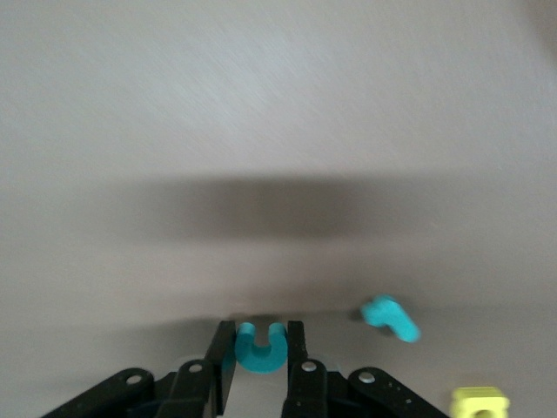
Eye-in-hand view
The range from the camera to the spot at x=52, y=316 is 16.4 cm.
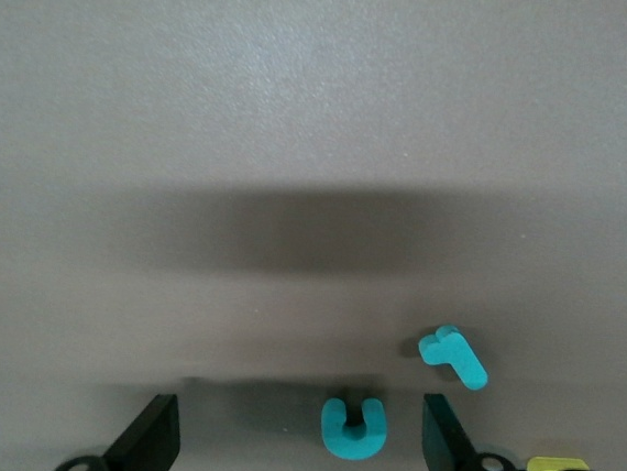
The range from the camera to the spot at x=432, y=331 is 15.6 cm.
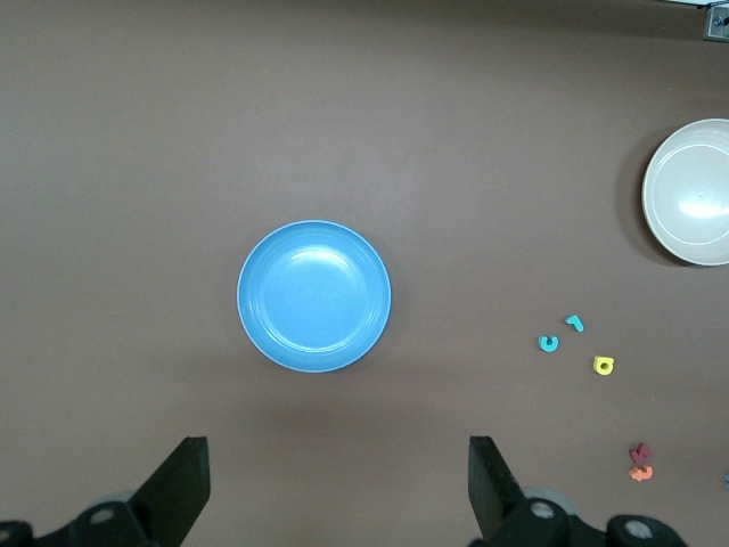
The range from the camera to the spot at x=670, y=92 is 60.9 cm.
